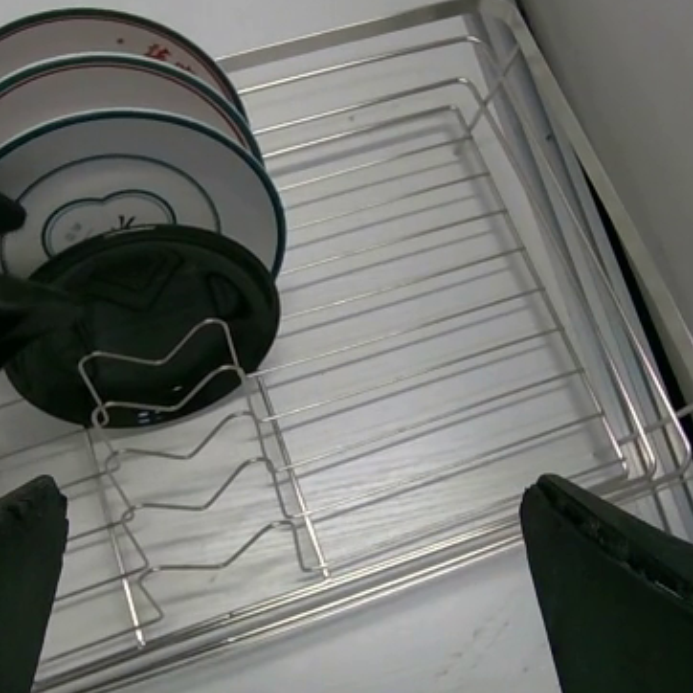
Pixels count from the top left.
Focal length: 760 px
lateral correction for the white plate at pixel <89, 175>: left
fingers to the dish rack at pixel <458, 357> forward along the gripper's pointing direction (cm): 25.2
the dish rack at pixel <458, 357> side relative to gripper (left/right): right
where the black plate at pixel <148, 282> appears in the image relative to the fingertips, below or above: above
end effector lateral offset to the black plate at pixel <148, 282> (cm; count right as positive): -7.3
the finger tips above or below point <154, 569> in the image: above
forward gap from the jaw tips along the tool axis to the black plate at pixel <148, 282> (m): 0.206
